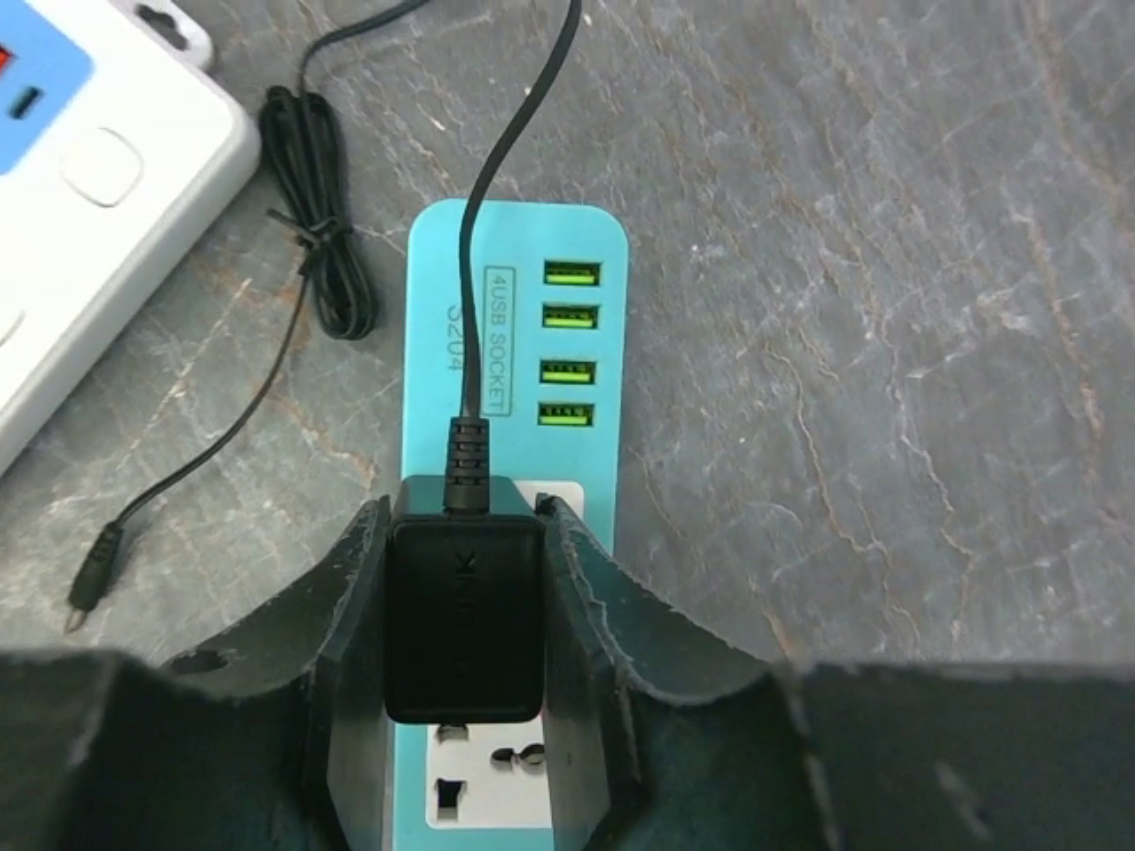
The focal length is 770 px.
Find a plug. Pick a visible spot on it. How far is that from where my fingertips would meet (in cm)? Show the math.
Where the fingertips would meet: at (468, 514), depth ~ 15.0 cm
Plug: at (461, 584), depth ~ 12.1 cm
Forward = object depth - fingertip depth = 12.1 - 15.0 = -2.9 cm
Right of the fingertips ~ -0.1 cm
Down from the fingertips ~ 0.8 cm
Straight-line distance = sqrt(forward**2 + right**2 + down**2) = sqrt((-2.9)**2 + (-0.1)**2 + 0.8**2) = 3.0 cm
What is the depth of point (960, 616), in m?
0.242
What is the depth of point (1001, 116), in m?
0.228
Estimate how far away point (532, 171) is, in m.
0.212
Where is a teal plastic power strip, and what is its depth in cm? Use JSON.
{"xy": [550, 247], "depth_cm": 16.7}
